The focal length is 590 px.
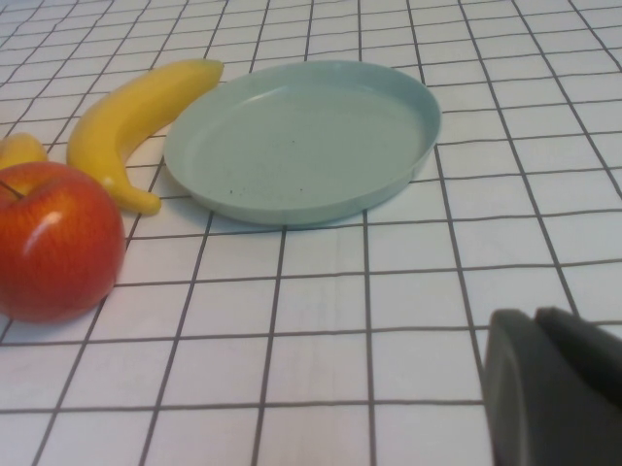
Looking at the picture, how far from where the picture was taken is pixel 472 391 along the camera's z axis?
0.831ft

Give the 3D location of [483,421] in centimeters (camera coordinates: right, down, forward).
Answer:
(7.1, 7.2, 24.2)

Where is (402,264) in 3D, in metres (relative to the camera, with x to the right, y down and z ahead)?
(0.050, 0.010, 0.315)

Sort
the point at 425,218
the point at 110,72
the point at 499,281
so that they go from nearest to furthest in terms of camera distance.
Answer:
the point at 499,281 < the point at 425,218 < the point at 110,72

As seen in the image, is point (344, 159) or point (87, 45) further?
point (87, 45)

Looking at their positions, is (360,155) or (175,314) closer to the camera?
(175,314)

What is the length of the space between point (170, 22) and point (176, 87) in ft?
0.69

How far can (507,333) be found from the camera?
10.6 centimetres

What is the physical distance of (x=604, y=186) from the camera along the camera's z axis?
0.34 m

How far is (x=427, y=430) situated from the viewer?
243 mm

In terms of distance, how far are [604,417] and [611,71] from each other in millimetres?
428

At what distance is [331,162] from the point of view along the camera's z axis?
388mm

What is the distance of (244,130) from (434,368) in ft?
0.79

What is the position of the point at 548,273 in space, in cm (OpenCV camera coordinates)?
(12.0, 1.4, 29.8)

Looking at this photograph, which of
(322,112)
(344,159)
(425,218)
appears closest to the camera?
(425,218)

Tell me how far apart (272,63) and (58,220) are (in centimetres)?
28.8

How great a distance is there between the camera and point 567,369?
9.1 centimetres

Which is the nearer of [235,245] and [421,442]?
[421,442]

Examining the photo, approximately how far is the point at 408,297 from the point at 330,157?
5.20 inches

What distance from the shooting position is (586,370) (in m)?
0.09

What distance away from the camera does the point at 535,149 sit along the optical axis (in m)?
0.38

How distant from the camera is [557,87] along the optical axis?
42.7cm

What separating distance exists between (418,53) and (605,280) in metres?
0.28
